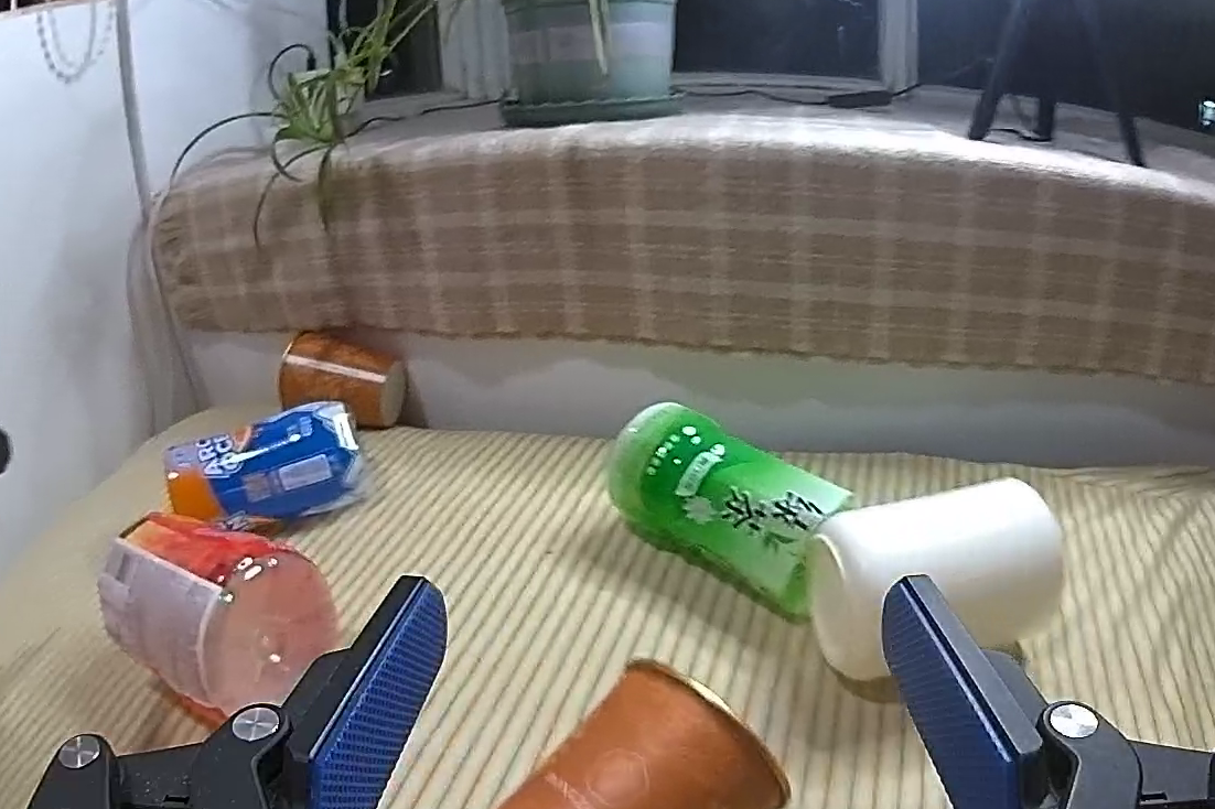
Q: If this photo were rotated 180 degrees, which side of the brown paper cup at x=663, y=781 would the white cup at x=987, y=543 be on: left or right?
A: Left.
Q: If a ripple spread out evenly in all directions from the camera, which object would it pass second, the green bottle at x=711, y=498 or the brown paper cup at x=663, y=781?
A: The green bottle.
Q: If this image were rotated a full 360 degrees, on which side of the green bottle at x=711, y=498 would the white cup at x=987, y=543 be, right or left?
A: Right.
